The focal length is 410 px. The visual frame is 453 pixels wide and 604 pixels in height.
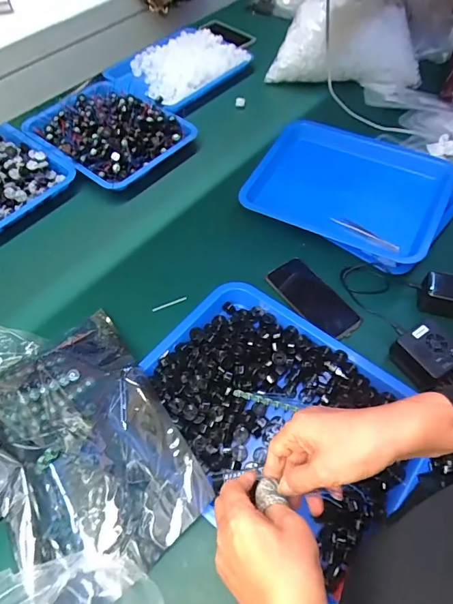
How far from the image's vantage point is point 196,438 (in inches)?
21.17

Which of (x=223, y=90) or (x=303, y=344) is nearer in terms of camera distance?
(x=303, y=344)

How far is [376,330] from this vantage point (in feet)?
2.104

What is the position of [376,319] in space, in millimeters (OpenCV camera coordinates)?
(239, 28, 646)

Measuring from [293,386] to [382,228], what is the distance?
14.89 inches

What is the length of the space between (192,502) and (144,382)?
174 mm

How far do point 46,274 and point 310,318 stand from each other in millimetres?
569

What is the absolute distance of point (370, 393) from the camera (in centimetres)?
57.4

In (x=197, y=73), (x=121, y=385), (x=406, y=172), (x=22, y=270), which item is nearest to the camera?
(x=121, y=385)

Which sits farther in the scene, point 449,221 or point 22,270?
point 22,270

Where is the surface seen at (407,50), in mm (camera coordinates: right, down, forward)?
(374, -520, 836)

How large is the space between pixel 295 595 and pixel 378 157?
2.320ft

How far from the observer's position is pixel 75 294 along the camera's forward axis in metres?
0.918

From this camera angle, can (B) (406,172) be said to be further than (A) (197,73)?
No

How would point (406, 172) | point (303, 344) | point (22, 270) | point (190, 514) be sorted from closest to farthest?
point (190, 514), point (303, 344), point (406, 172), point (22, 270)

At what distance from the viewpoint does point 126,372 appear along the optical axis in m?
0.569

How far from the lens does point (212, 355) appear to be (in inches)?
23.15

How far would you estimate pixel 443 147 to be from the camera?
0.821m

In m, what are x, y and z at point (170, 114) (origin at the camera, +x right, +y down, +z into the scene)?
(-0.117, -0.393, 0.850)

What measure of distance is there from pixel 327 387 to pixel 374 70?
0.702 m

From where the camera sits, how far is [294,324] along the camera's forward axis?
2.058 ft

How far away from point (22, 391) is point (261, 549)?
1.285 feet

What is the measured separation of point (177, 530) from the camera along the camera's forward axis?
1.465 feet
